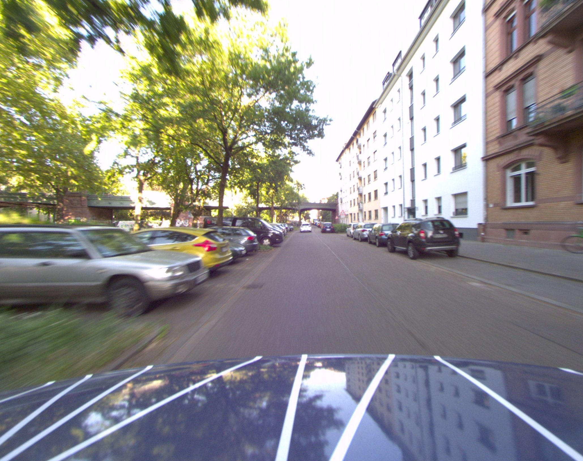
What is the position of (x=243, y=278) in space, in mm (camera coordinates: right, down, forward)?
(-1413, 1463, 8010)

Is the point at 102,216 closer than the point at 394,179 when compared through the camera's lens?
No

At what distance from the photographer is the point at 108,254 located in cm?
480

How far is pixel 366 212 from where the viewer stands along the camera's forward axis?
4016cm

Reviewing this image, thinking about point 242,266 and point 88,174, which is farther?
point 88,174

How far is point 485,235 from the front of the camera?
13.5 metres

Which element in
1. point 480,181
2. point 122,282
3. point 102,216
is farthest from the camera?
point 102,216

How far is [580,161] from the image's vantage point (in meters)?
8.72

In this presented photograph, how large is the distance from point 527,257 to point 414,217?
50.5 ft

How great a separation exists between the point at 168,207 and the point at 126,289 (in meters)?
53.4

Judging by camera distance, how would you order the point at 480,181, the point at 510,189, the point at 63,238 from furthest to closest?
the point at 480,181
the point at 510,189
the point at 63,238

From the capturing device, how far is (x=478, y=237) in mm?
14155

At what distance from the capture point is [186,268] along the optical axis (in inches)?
196

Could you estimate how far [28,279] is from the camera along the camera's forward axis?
172 inches

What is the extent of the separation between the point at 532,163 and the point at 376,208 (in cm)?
2419

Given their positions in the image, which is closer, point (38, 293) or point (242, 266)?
point (38, 293)

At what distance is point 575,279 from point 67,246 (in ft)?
35.7

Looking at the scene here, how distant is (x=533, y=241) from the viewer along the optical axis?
10.6 m

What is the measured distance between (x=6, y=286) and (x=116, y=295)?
1690 mm

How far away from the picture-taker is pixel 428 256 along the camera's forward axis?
38.3 feet

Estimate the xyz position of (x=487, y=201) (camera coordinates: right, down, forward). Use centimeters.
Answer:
(1078, -162, 1347)

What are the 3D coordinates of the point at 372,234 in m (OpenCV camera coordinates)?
(5.48, 0.28, 16.97)

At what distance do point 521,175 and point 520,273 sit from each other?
723cm
